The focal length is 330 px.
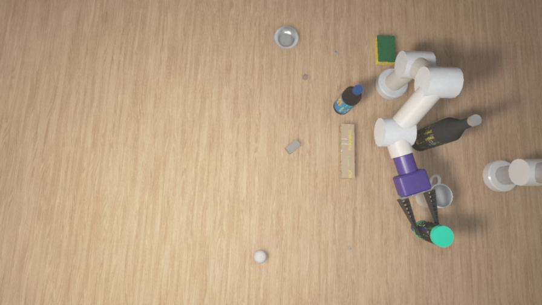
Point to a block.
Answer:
(293, 146)

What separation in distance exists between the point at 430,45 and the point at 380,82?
11.12 inches

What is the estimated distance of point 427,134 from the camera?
1075 millimetres

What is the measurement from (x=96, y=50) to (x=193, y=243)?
757 millimetres

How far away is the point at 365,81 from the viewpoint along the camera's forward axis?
3.993 ft

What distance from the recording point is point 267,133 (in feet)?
3.801

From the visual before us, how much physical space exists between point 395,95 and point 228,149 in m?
0.624

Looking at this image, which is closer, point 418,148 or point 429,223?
point 429,223

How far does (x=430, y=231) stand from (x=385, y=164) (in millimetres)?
332

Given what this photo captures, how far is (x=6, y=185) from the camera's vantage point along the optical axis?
3.501 feet

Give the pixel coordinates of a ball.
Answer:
(260, 256)

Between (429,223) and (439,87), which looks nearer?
(439,87)

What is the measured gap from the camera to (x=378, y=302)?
3.593 ft

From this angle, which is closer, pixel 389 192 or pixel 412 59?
pixel 412 59

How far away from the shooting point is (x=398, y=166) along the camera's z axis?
956 mm

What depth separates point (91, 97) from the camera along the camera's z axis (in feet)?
3.717

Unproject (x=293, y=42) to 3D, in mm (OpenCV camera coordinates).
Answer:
(84, -408, 1214)

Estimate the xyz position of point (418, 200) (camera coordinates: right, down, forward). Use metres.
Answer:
(0.514, 0.168, 1.147)

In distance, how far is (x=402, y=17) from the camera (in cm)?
127.1

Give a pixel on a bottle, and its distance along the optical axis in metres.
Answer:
(443, 132), 0.998 metres
